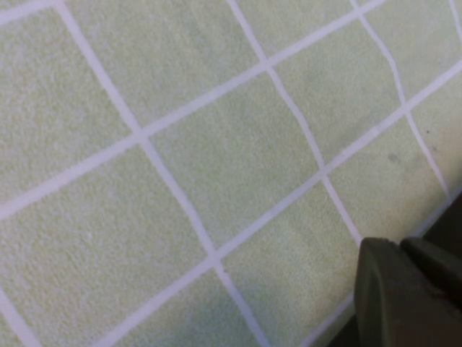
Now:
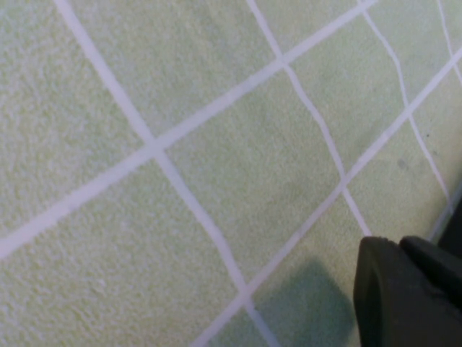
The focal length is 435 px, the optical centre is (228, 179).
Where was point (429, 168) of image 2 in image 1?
[426, 162]
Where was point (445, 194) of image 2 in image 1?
[444, 189]
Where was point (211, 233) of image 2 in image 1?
[185, 206]
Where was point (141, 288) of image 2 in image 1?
[121, 243]
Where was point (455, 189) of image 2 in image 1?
[456, 184]
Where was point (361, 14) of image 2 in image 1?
[357, 18]
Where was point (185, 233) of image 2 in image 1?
[162, 203]
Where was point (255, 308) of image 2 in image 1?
[225, 270]
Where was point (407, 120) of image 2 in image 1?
[403, 117]
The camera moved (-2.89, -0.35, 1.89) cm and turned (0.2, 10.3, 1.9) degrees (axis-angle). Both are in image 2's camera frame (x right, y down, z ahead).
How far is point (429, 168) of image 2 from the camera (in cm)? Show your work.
In image 1: (426, 162)
Lens distortion: small
Corrected for the turn = (426, 162) rotated by (-0.2, -10.3, -1.9) degrees = (337, 160)
Shift in x = 337 - 429 = -92 px
Pixels from centre = 337 - 228 = 109 px
Depth = (focal length * move right - pixels from centre * move ahead) / shift = (435 * (-2.89) - 109 * 1.89) / (-92) = (-1257.15 - 206.01) / (-92) = -1463.16 / (-92) = 15.9 cm
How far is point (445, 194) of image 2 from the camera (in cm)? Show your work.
In image 1: (444, 189)
Lens distortion: small
Corrected for the turn = (444, 189) rotated by (-0.2, -10.3, -1.9) degrees = (354, 184)
Shift in x = 354 - 445 = -91 px
Pixels from centre = 354 - 228 = 126 px
Depth = (focal length * move right - pixels from centre * move ahead) / shift = (435 * (-2.89) - 126 * 1.89) / (-91) = (-1257.15 - 238.14) / (-91) = -1495.29 / (-91) = 16.4 cm
